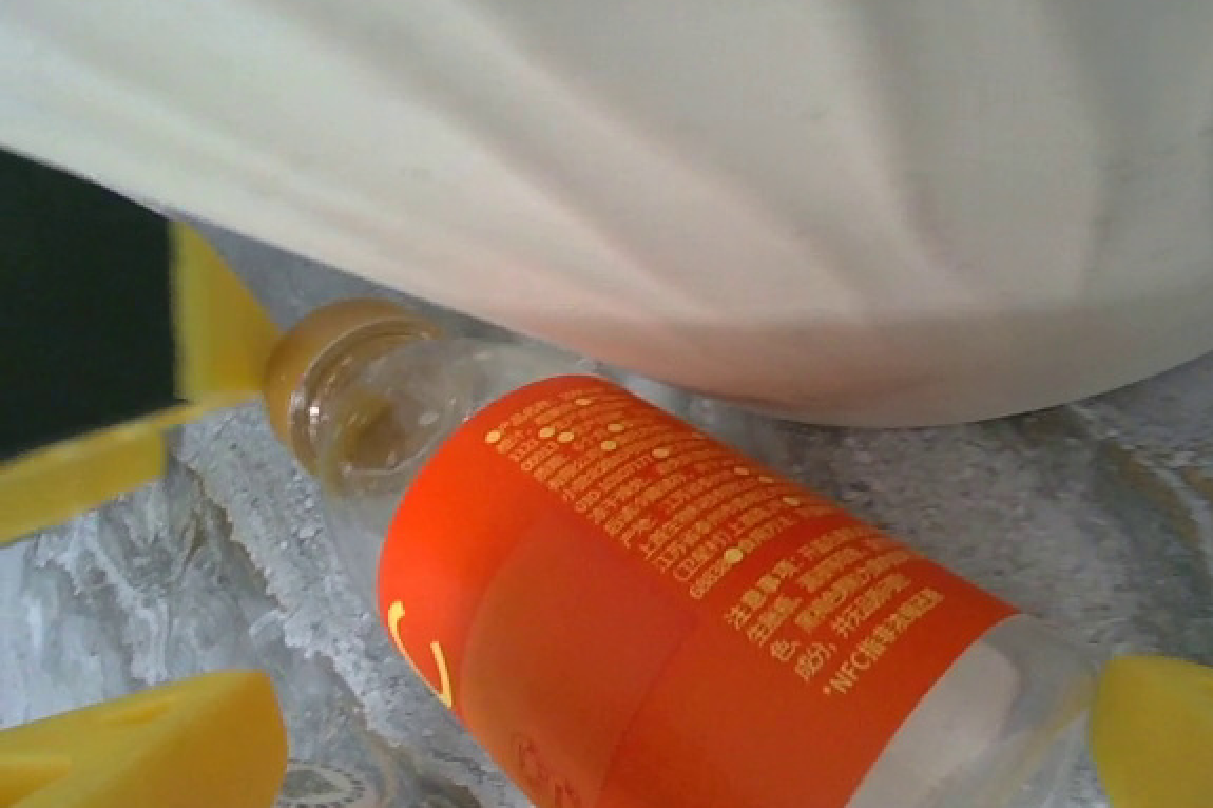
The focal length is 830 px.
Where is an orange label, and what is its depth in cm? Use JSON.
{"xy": [667, 633], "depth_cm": 9.3}
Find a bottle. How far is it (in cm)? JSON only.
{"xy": [733, 686], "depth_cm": 8.7}
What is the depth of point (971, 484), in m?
0.138
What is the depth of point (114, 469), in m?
0.237
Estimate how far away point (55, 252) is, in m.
0.138
